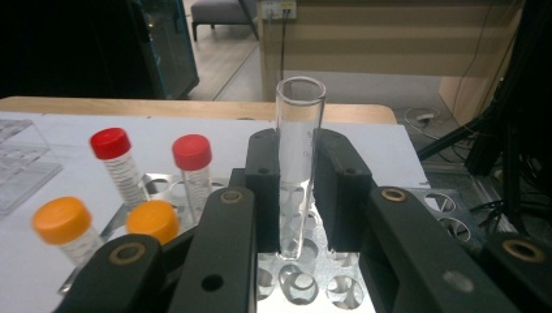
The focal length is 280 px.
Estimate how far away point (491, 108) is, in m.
1.134
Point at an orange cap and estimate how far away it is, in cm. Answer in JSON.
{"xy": [61, 219], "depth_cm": 12.7}
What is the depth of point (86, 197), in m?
0.321
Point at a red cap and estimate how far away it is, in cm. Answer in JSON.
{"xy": [190, 146], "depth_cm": 15.5}
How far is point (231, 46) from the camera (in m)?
3.186
